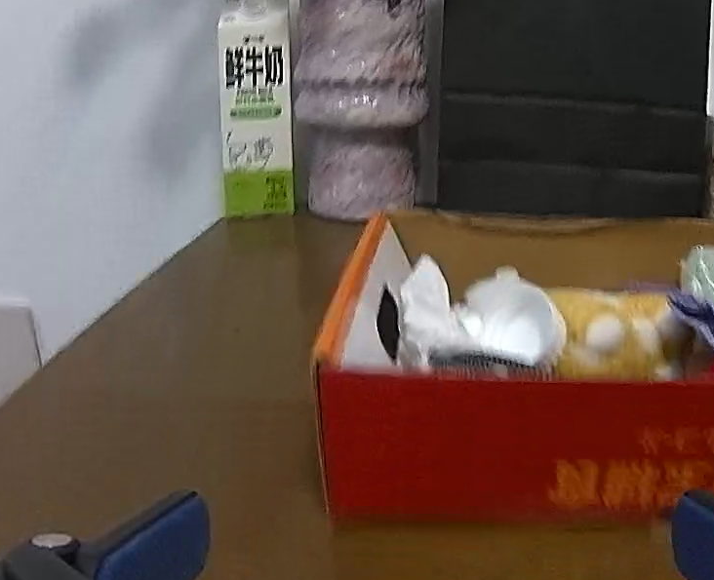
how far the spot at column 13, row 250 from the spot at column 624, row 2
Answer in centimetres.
My estimate is 83.3 centimeters.
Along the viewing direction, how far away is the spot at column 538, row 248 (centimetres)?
The camera is 46.1 centimeters from the spot at column 538, row 248.
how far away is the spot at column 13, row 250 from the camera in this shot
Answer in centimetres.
It's 94.9 centimeters away.
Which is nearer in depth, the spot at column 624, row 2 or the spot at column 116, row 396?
The spot at column 116, row 396 sits closer.
